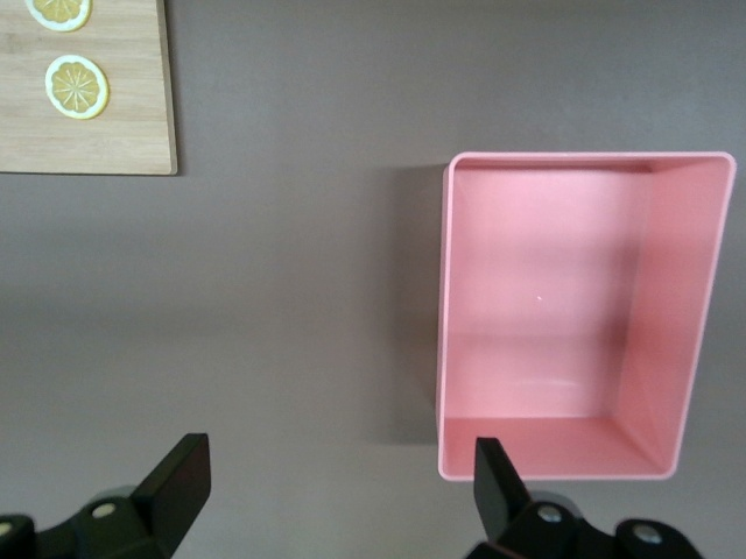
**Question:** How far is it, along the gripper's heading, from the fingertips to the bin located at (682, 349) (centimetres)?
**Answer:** ~27.0 cm

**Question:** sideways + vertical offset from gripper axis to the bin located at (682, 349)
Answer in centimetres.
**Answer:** right: 31.5 cm, down: 4.0 cm

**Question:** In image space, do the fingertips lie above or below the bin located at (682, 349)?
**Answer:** below

